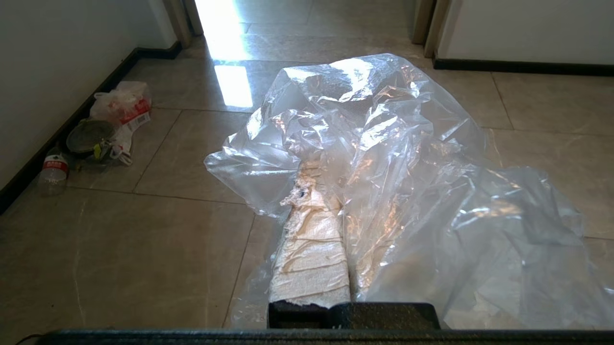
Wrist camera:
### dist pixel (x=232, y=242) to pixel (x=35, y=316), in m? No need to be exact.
Best guess: 0.49 m.

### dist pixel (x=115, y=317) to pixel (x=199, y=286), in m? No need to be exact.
Best guess: 0.20 m.

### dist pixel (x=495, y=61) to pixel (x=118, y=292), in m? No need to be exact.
Best guess: 1.56 m.

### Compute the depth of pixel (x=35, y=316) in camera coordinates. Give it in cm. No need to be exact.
Its depth is about 74 cm.

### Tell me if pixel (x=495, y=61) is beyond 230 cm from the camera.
nope

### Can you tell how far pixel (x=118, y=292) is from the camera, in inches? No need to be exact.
30 in or so.

